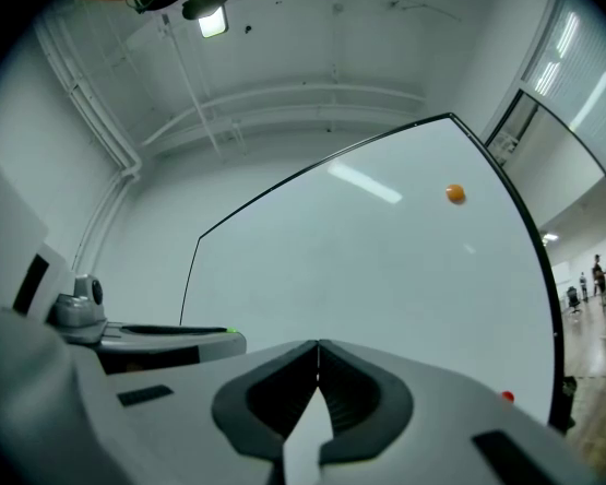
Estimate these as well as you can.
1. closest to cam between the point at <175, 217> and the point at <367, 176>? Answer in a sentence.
From the camera's viewpoint, the closer of the point at <175, 217> and the point at <367, 176> is the point at <367, 176>.
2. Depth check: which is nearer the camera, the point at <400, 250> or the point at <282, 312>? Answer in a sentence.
Checking the point at <400, 250> against the point at <282, 312>, the one with less depth is the point at <400, 250>.
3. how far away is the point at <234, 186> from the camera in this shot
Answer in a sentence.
From where the picture was taken, the point at <234, 186> is about 158 centimetres away.
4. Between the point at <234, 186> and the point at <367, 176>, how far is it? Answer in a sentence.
Between the point at <367, 176> and the point at <234, 186>, the distance is 156 centimetres.
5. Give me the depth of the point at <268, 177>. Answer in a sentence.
Seen from the camera, the point at <268, 177> lies at a depth of 159 centimetres.
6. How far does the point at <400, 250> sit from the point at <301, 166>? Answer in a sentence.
The actual distance between the point at <301, 166> and the point at <400, 250> is close to 163 centimetres.
